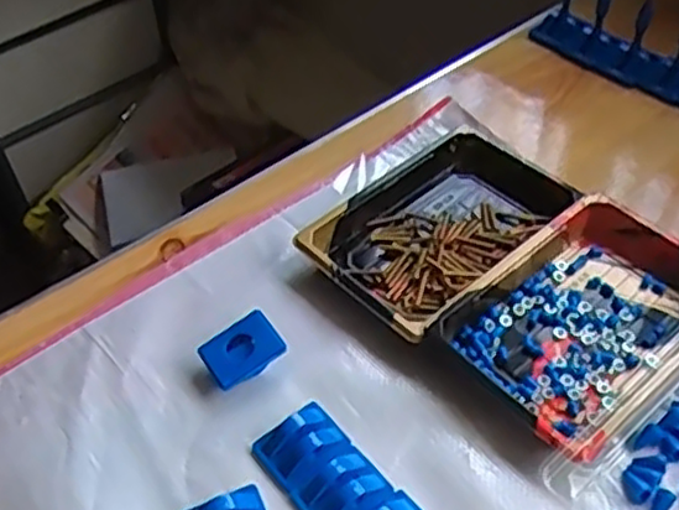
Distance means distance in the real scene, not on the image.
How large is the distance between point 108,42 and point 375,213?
0.828 m

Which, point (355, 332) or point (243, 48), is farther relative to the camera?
point (243, 48)

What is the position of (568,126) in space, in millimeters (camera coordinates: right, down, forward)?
(176, -98, 625)

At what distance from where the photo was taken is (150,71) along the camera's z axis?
1274 mm

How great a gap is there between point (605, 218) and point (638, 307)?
66 millimetres

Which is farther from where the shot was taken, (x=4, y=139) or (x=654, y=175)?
(x=4, y=139)

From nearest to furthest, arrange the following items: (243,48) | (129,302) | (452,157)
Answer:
(129,302)
(452,157)
(243,48)

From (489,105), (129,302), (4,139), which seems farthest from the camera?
(4,139)

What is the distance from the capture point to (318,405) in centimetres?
44.9

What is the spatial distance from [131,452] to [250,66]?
1.025m

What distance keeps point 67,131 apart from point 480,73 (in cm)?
81.8

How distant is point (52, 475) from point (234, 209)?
0.218 meters

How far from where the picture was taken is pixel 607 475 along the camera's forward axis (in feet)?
1.361

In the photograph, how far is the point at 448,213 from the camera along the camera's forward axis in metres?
0.547

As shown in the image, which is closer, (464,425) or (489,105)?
(464,425)

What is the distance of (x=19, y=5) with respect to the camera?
108.5 cm

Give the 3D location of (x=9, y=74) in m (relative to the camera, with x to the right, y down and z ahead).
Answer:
(-0.483, -0.264, 1.146)

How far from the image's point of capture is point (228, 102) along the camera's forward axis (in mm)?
1264

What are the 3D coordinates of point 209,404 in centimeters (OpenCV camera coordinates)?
(-7.4, 8.5, 45.5)

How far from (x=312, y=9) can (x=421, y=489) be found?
3.671 ft

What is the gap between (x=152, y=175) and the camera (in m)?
1.251

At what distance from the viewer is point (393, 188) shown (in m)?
0.555

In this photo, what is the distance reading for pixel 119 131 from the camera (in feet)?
4.152
